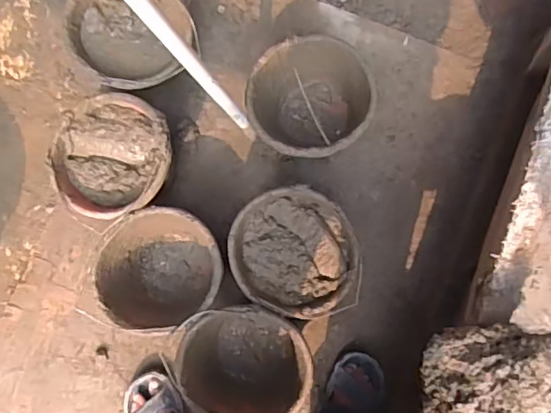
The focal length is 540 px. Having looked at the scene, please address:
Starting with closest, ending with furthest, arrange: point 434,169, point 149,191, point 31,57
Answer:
point 149,191 → point 434,169 → point 31,57

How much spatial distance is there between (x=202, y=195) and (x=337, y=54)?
16.56 inches

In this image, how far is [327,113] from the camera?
1199 mm

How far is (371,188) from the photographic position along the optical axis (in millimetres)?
1192

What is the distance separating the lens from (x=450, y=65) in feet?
3.835

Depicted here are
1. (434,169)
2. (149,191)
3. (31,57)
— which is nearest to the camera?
(149,191)

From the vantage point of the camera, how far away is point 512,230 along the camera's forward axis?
2.648 feet

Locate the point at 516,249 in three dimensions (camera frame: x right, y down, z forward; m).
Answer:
(0.364, 0.064, 0.795)

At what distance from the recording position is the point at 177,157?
1220 mm

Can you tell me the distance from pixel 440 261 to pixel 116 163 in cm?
70.4

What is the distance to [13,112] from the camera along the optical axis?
1300 mm

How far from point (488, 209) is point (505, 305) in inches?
14.32

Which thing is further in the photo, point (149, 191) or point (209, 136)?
point (209, 136)

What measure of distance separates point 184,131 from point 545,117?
2.435 ft

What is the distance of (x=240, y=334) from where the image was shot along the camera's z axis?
1169 millimetres

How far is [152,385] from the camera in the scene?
1154 mm

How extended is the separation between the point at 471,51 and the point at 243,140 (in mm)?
549

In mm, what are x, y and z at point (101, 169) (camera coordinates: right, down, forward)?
(-350, -76, 1115)

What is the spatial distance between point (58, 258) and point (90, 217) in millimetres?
229

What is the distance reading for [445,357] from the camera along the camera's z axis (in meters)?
0.712

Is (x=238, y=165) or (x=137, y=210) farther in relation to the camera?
(x=238, y=165)

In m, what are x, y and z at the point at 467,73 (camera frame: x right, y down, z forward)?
(0.426, -0.294, 1.169)

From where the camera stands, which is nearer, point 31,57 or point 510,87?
point 510,87
